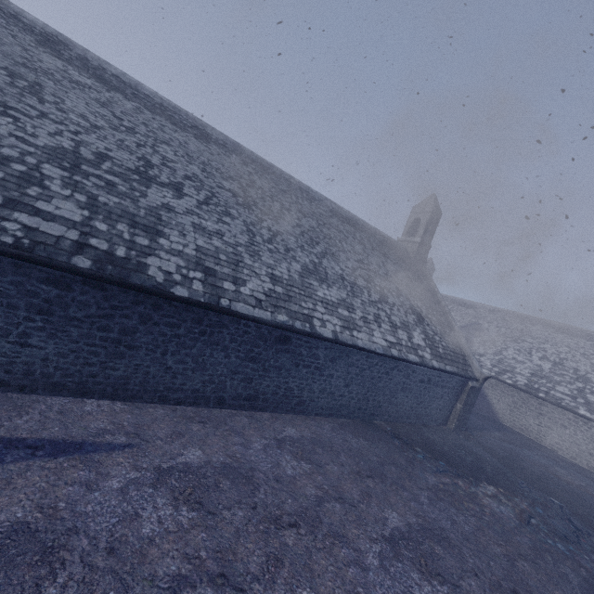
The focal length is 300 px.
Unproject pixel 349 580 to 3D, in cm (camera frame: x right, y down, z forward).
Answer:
(85, 458, 480)

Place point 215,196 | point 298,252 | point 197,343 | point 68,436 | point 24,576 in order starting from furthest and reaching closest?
1. point 298,252
2. point 215,196
3. point 197,343
4. point 68,436
5. point 24,576

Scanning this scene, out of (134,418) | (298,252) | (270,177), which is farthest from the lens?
(270,177)

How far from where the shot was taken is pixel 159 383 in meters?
7.55

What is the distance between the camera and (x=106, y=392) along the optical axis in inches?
275

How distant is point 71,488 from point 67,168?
6.92 metres

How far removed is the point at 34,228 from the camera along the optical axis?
593 cm

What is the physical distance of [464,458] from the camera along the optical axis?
1191 cm

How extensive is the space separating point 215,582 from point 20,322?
5844 millimetres

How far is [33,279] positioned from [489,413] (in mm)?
27350

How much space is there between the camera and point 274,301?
914 centimetres

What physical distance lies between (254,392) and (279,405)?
1128mm

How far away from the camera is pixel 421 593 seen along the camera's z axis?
5.07 metres

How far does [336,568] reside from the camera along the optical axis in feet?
16.2

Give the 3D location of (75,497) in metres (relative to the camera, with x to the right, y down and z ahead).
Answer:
(-3.33, 3.01, 4.46)

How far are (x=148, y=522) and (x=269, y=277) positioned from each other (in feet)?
21.9

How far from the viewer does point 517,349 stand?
24438mm

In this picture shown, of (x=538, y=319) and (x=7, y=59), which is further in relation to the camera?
(x=538, y=319)

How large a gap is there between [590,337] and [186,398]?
101ft

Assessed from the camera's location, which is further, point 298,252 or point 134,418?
point 298,252

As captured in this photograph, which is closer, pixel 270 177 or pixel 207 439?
pixel 207 439

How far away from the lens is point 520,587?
19.9 ft

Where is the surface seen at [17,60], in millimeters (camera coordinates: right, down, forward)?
(-7810, -6592, 8289)
